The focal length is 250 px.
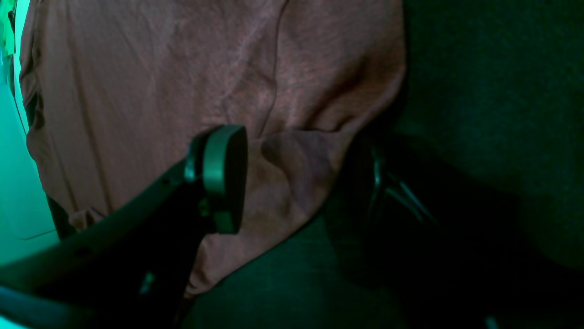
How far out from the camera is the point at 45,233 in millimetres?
597

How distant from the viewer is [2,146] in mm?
551
